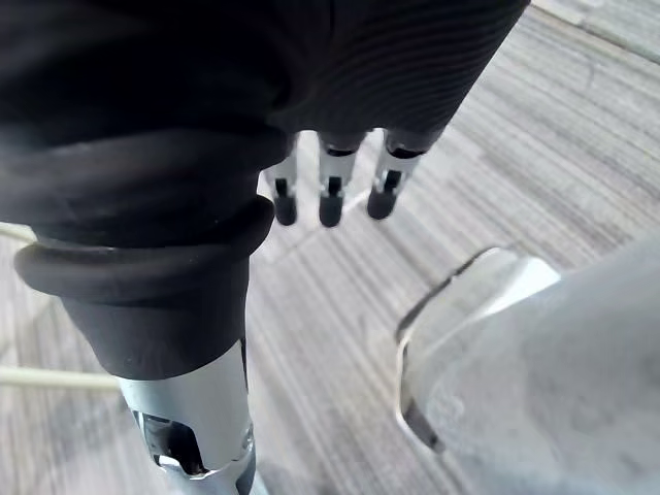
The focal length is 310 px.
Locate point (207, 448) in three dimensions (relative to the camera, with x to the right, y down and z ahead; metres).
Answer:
(-0.029, 0.048, 0.080)

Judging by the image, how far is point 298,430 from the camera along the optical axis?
1.510 ft

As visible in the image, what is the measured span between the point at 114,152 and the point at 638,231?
21.42 inches

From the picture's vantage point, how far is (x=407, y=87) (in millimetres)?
73

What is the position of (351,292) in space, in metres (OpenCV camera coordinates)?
(0.049, 0.052, 0.501)

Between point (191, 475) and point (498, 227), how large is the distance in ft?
1.566

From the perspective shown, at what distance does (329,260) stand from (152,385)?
1.553 feet

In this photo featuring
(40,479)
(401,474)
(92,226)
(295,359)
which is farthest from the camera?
(40,479)

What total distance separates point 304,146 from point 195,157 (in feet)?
2.105

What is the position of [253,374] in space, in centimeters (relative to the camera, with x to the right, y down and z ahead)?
(-11.3, 19.2, 52.1)

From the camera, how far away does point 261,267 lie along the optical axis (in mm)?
590

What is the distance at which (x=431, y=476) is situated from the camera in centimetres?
38.0

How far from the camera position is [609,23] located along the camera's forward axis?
0.481 metres

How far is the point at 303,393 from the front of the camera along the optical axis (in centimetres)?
47.6

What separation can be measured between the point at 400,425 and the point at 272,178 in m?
0.391

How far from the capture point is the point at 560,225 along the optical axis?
0.417 meters

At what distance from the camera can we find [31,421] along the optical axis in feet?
2.314

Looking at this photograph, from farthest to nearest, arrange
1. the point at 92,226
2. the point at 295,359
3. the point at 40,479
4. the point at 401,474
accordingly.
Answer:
1. the point at 40,479
2. the point at 295,359
3. the point at 401,474
4. the point at 92,226

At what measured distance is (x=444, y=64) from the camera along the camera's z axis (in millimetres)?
68

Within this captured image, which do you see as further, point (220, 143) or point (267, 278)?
point (267, 278)

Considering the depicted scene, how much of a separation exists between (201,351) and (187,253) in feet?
0.081

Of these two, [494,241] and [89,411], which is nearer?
[494,241]
